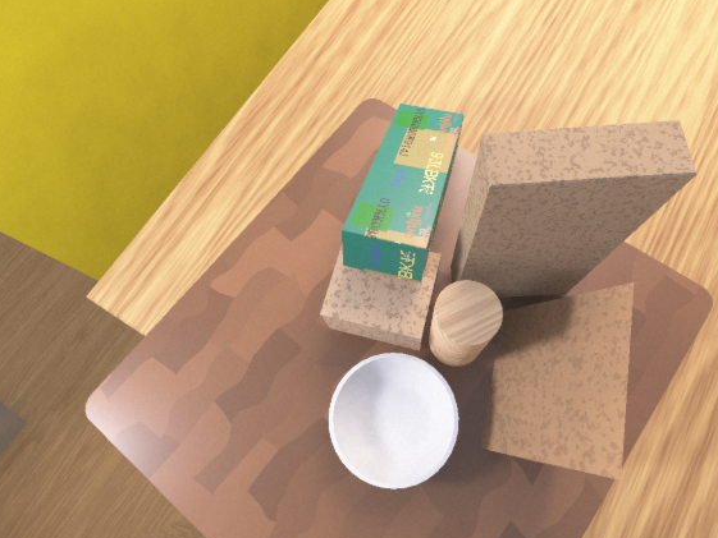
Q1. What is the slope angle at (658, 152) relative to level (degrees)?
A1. 0°.

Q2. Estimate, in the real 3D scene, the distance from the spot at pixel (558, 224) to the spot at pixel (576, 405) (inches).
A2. 4.2 inches.

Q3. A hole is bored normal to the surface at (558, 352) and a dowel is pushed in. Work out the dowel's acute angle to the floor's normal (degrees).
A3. 63°.

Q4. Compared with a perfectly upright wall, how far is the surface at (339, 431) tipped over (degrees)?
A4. 35°.

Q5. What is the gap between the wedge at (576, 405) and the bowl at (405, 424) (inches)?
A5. 1.1 inches.

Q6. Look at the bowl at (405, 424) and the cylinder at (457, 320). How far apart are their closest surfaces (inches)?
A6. 0.4 inches.

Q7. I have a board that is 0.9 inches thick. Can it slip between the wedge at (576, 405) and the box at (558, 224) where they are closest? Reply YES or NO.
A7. NO.

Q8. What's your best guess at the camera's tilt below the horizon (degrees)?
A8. 68°.

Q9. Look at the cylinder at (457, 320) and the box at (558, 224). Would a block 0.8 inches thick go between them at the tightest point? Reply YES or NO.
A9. NO.

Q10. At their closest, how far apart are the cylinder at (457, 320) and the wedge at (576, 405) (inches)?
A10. 0.5 inches.

